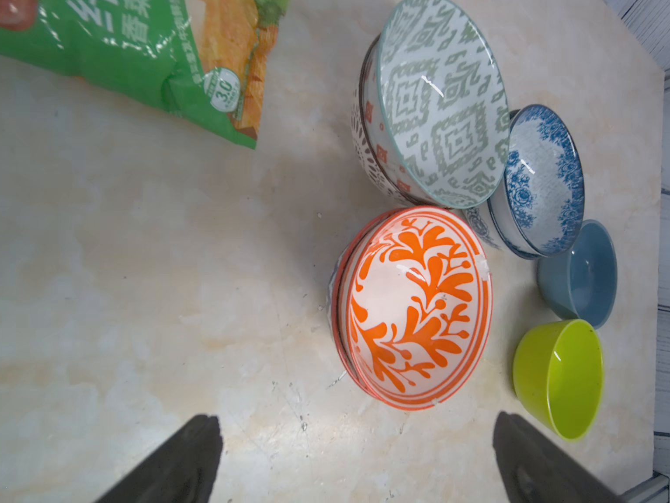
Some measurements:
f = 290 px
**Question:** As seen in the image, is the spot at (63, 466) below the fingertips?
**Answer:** yes

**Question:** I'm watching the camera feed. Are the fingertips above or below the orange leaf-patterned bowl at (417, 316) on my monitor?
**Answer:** below

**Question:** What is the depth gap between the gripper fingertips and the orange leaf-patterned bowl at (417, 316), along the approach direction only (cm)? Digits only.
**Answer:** 11.2

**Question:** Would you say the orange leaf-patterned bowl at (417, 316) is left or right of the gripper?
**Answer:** right

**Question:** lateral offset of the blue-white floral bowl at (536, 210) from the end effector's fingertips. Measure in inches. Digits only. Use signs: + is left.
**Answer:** -7.0

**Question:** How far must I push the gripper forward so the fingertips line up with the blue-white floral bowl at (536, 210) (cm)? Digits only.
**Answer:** 20.0

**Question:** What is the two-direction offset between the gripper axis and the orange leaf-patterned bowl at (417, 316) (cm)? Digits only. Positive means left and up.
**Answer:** -5.3, -4.8

